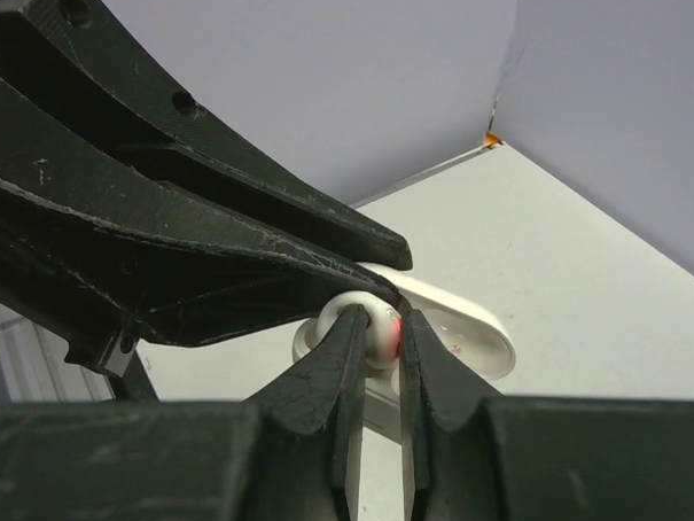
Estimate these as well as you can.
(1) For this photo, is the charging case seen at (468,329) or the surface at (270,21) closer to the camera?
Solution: It's the charging case seen at (468,329).
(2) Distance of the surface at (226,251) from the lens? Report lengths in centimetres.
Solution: 13.3 centimetres, roughly.
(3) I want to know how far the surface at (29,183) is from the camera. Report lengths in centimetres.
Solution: It's roughly 11.0 centimetres from the lens.
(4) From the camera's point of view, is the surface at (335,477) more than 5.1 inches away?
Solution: no
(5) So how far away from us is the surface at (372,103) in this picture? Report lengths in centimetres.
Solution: I'd say 74.2 centimetres.
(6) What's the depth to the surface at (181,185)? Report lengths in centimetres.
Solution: The surface at (181,185) sits about 14.3 centimetres away.
